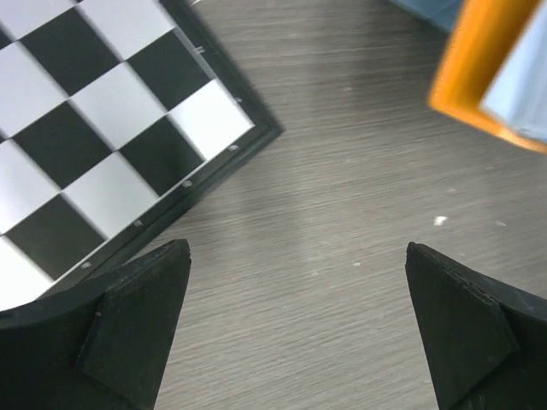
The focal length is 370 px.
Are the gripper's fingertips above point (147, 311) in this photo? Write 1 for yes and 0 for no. 1.
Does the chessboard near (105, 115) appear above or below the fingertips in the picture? In the picture, the chessboard near (105, 115) is above the fingertips.
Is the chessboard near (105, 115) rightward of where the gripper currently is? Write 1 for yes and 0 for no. 0
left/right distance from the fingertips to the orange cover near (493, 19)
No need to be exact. From here, 10 cm right.
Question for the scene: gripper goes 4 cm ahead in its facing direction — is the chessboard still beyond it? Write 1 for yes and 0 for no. 1
